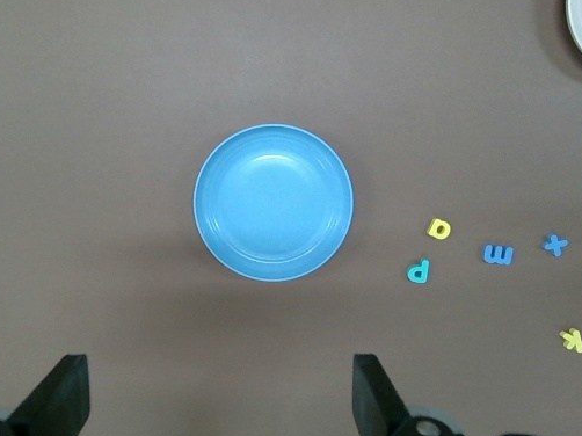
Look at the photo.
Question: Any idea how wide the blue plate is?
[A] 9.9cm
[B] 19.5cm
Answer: [B] 19.5cm

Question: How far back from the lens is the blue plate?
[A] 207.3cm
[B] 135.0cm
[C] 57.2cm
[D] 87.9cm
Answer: [C] 57.2cm

